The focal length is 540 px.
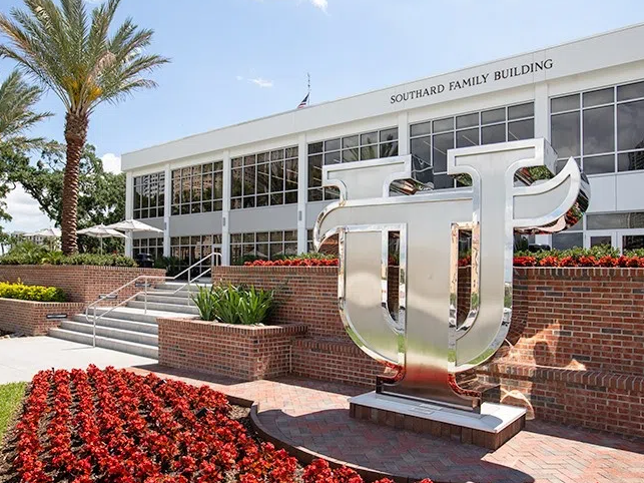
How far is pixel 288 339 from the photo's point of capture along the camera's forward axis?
8.54m

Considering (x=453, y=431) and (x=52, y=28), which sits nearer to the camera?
(x=453, y=431)

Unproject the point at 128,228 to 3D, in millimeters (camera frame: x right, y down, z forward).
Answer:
(-7958, -513, 21889)

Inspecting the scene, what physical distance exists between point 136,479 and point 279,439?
58.1 inches

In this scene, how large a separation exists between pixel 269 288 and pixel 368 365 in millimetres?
2662

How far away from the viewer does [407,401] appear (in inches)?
235

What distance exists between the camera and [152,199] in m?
33.2

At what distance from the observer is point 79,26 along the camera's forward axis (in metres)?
17.0

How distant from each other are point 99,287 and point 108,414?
1070 cm

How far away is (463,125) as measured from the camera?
2037cm

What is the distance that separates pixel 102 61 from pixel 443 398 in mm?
15390

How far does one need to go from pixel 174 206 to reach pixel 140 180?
4344 millimetres

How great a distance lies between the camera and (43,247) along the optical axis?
20.6 m

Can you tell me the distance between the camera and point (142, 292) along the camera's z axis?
52.3 ft

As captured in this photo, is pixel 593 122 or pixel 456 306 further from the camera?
pixel 593 122

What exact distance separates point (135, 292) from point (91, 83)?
6821 mm

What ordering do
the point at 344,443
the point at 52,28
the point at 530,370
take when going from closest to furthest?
the point at 344,443 < the point at 530,370 < the point at 52,28

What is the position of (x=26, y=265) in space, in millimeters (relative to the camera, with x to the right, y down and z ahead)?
(-9811, 782, 17562)

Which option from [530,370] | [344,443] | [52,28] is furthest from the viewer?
[52,28]

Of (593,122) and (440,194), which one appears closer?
(440,194)

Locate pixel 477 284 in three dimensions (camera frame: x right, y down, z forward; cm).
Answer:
(157, 43, 547)

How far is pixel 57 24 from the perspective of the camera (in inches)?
652

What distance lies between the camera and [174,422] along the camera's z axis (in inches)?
228
